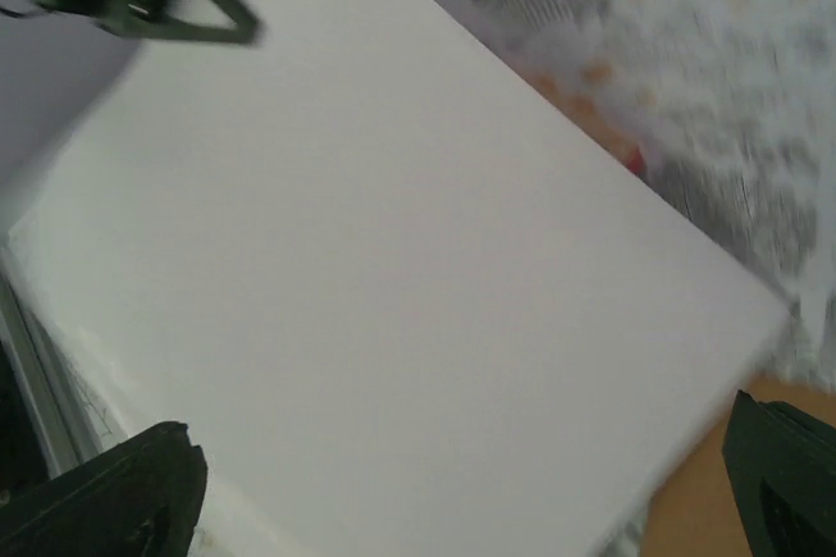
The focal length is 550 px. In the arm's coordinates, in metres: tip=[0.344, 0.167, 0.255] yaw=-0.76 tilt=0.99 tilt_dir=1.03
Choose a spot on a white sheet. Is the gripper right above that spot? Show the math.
White sheet: at (353, 272)
Where the gripper would land: (613, 523)
Error right in the image ≈ -0.136 m
Error up in the image ≈ 0.144 m
Image right, in the arm's axes = (cos(yaw), sin(yaw)) = (cos(-0.76), sin(-0.76)) = (0.725, -0.689)
Image up, in the arm's axes = (-sin(yaw), cos(yaw)) = (0.689, 0.725)
Move = error right × image right + error up × image up = -0.136 × (0.725, -0.689) + 0.144 × (0.689, 0.725) = (0.001, 0.198) m
Goal = tip + move = (0.344, 0.167) + (0.001, 0.198) = (0.345, 0.365) m
Distance to move = √(0.001² + 0.198²) = 0.198 m
Lined up (within 0.02 m)? 0.198 ≥ 0.02, so no
